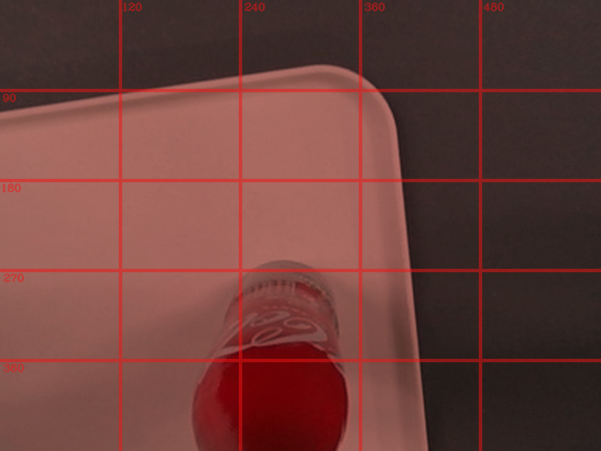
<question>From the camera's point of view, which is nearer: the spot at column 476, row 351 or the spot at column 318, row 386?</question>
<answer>the spot at column 318, row 386</answer>
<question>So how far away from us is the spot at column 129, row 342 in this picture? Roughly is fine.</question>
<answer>31 cm</answer>
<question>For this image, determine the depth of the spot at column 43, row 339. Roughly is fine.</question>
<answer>30 cm</answer>
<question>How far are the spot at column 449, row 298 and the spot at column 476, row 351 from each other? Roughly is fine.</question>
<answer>3 cm</answer>
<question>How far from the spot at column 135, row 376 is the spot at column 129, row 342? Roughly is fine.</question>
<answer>2 cm</answer>
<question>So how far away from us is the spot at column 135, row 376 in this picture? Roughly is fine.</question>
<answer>31 cm</answer>
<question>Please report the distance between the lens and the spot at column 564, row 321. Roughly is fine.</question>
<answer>31 cm</answer>
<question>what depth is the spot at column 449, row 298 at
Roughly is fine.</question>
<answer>31 cm</answer>
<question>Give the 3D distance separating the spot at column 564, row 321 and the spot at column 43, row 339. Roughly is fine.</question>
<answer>27 cm</answer>
